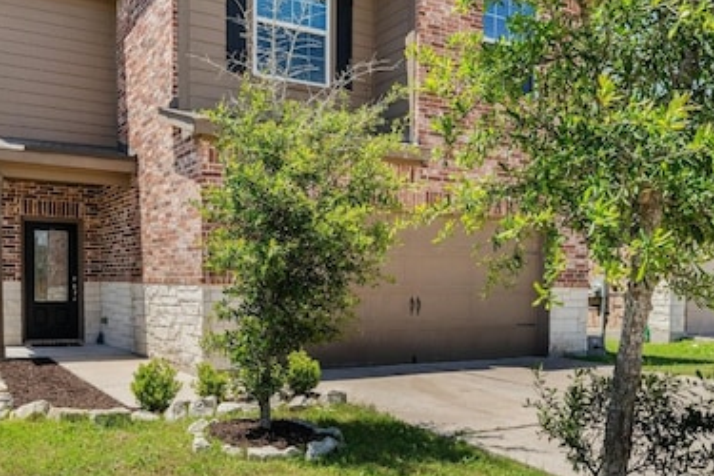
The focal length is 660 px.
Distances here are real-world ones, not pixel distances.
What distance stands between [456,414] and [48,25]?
394 inches

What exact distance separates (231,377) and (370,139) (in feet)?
9.31

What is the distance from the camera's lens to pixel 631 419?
141 inches

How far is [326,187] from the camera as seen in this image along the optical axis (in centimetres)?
614

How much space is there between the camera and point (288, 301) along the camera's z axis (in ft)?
19.9

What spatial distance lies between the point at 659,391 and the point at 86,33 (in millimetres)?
11781

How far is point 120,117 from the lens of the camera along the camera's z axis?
39.9 feet

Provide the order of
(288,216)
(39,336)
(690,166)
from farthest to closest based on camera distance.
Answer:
(39,336), (288,216), (690,166)

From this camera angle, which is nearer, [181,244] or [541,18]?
[541,18]

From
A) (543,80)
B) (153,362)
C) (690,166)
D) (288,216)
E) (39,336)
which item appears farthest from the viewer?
(39,336)

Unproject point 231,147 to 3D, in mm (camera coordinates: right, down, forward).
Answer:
(-1209, -865, 6142)

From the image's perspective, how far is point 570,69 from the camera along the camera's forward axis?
3.17 metres

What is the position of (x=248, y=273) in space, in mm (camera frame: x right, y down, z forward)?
(-987, 315, 5846)

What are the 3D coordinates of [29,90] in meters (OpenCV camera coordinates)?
(-6.15, -2.77, 11.54)

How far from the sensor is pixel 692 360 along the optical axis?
12.8 m

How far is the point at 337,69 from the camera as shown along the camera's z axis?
1128cm

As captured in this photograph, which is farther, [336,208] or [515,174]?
[336,208]

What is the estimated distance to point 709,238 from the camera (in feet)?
9.36

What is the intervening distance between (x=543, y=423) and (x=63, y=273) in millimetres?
11264

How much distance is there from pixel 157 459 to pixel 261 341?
4.43ft

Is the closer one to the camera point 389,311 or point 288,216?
point 288,216

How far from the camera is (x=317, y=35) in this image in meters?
11.1

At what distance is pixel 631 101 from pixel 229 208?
3.82 meters
